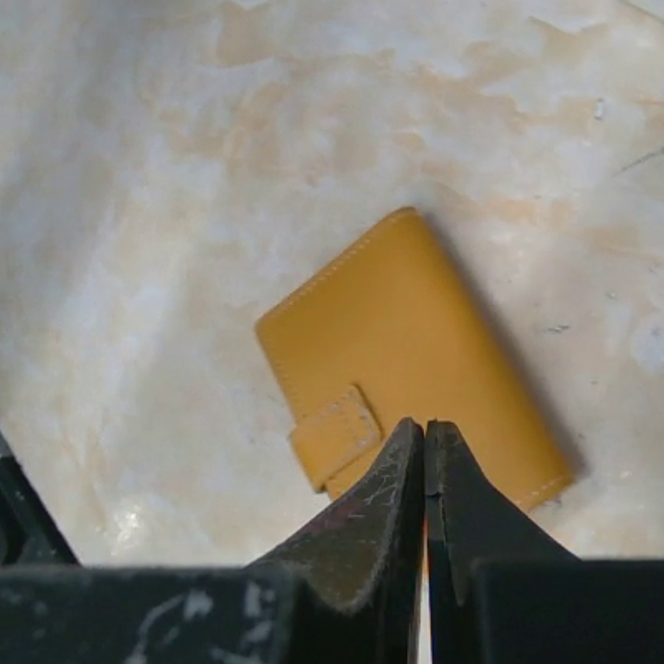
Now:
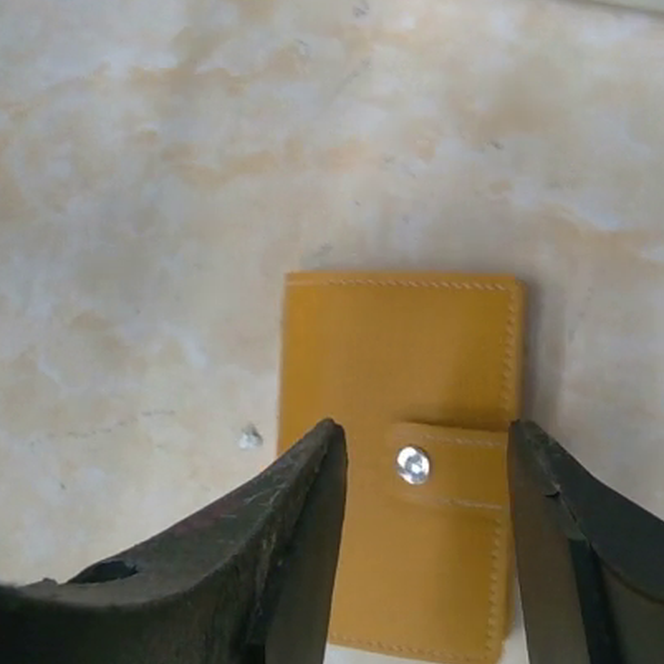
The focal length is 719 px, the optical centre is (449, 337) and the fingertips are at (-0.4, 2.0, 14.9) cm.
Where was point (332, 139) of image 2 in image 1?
[603, 217]
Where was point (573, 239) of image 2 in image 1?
out of view
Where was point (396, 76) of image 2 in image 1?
out of view
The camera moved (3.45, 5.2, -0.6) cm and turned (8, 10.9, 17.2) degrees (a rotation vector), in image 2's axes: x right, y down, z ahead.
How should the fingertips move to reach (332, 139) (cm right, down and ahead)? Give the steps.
Match in image 1: (603, 217)
Lens distortion: small
Without the rotation = (603, 217) rotated by (-8, -10.9, -17.2) degrees = (438, 300)
Parallax in y = 300 − 139 = 161 px
Pixels from centre = 300 − 337 = -37 px
Depth = (focal length × move down − pixels from centre × move ahead) ÷ parallax = (719 × 5.2 − (-37) × (-0.6)) ÷ 161 = (3738.8 − 22.2) ÷ 161 = 3716.6 ÷ 161 = 23.1 cm
Right of the camera = (x − centre x) × depth ÷ focal length = (332 − 449) × 23.1 ÷ 719 = -3.8 cm
Down from the camera = (y − centre y) × depth ÷ focal length = (139 − 337) × 23.1 ÷ 719 = -6.4 cm
Offset = (right, down, depth) − fingertips = (-3.8, -6.4, 23.1) − (-0.4, 2.0, 14.9) = (-3.4, -8.4, 8.2) cm
Would the fingertips close on that exact spot? no
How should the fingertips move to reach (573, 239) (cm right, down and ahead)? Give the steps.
Match in image 1: out of view, so can't triangulate
Estimated depth ≈ 20.2 cm
Right of the camera = (x − centre x) × depth ÷ focal length = (573 − 449) × 20.2 ÷ 719 = 3.5 cm
Down from the camera = (y − centre y) × depth ÷ focal length = (239 − 337) × 20.2 ÷ 719 = -2.8 cm
Offset = (right, down, depth) − fingertips = (3.5, -2.8, 20.2) − (-0.4, 2.0, 14.9) = (3.9, -4.8, 5.3) cm
Would the fingertips close on that exact spot? no
